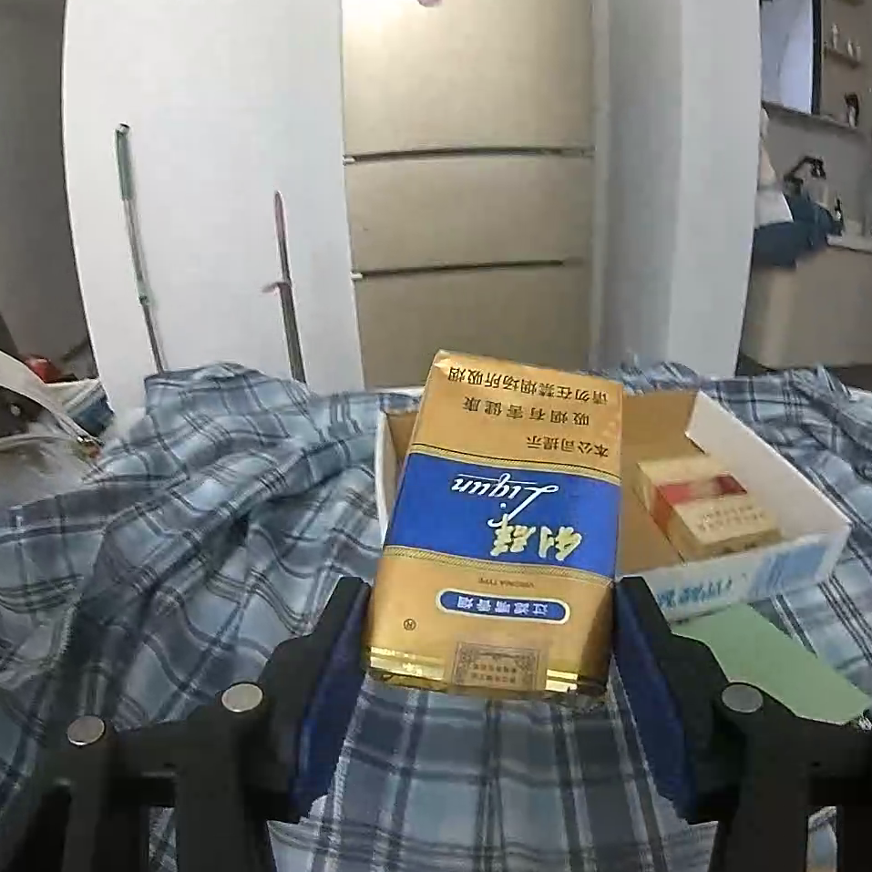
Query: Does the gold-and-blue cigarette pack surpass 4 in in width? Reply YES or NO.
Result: NO
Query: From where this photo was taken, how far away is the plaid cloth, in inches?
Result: 6.7 in
